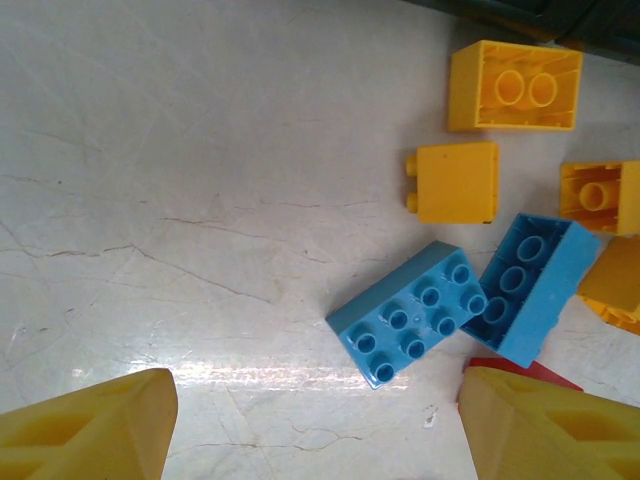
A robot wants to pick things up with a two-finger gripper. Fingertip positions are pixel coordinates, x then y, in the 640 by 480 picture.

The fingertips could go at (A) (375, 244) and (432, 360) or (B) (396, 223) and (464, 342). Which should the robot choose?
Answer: A

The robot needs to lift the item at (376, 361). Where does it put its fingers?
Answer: [[359, 245], [440, 362]]

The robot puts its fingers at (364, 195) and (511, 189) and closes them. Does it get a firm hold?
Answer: Yes

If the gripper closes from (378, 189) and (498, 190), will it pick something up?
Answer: Yes

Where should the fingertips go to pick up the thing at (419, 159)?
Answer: [[359, 177], [513, 187]]

